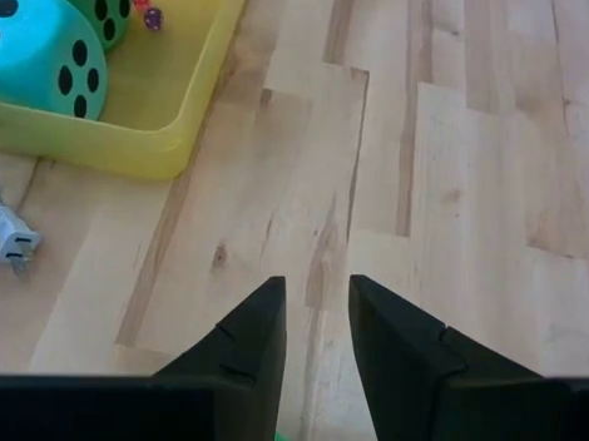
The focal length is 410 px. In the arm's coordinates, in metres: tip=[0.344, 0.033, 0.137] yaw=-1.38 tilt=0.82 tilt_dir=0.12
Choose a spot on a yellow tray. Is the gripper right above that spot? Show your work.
Yellow tray: at (135, 144)
Going straight down, the gripper lands at: (283, 363)
Gap right in the image ≈ -0.092 m
Gap up in the image ≈ 0.119 m
Image right, in the arm's axes = (cos(yaw), sin(yaw)) = (cos(-1.38), sin(-1.38)) = (0.190, -0.982)
Image up, in the arm's axes = (-sin(yaw), cos(yaw)) = (0.982, 0.190)
Move = gap right · image right + gap up · image up = -0.092 · (0.190, -0.982) + 0.119 · (0.982, 0.190) = (0.099, 0.113) m
Target = tip + move = (0.344, 0.033) + (0.099, 0.113) = (0.443, 0.146) m
Length of the move = √(0.099² + 0.113²) = 0.150 m
Lined up (within 0.02 m)? 0.150 ≥ 0.02, so no
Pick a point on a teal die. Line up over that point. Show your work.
Teal die: at (8, 48)
Going straight down, the gripper lands at: (283, 363)
Gap right in the image ≈ -0.162 m
Gap up in the image ≈ 0.159 m
Image right, in the arm's axes = (cos(yaw), sin(yaw)) = (cos(-1.38), sin(-1.38)) = (0.190, -0.982)
Image up, in the arm's axes = (-sin(yaw), cos(yaw)) = (0.982, 0.190)
Move = gap right · image right + gap up · image up = -0.162 · (0.190, -0.982) + 0.159 · (0.982, 0.190) = (0.125, 0.189) m
Target = tip + move = (0.344, 0.033) + (0.125, 0.189) = (0.469, 0.222) m
Length of the move = √(0.125² + 0.189²) = 0.227 m
Lined up before the move (within 0.02 m)? 0.227 ≥ 0.02, so no
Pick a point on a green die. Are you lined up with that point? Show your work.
Green die: at (113, 10)
Going straight down, the gripper lands at: (283, 363)
Gap right in the image ≈ -0.137 m
Gap up in the image ≈ 0.262 m
Image right, in the arm's axes = (cos(yaw), sin(yaw)) = (cos(-1.38), sin(-1.38)) = (0.190, -0.982)
Image up, in the arm's axes = (-sin(yaw), cos(yaw)) = (0.982, 0.190)
Move = gap right · image right + gap up · image up = -0.137 · (0.190, -0.982) + 0.262 · (0.982, 0.190) = (0.231, 0.184) m
Target = tip + move = (0.344, 0.033) + (0.231, 0.184) = (0.575, 0.217) m
Length of the move = √(0.231² + 0.184²) = 0.295 m
Lined up (within 0.02 m)? 0.295 ≥ 0.02, so no
